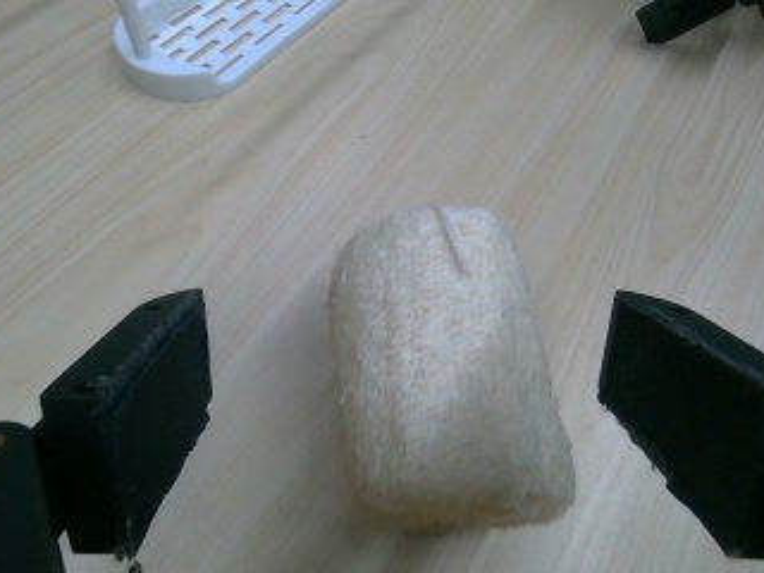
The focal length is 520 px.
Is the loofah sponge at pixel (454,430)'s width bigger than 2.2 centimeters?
Yes

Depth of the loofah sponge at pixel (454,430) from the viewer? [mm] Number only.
120

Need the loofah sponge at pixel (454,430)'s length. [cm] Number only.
8.4

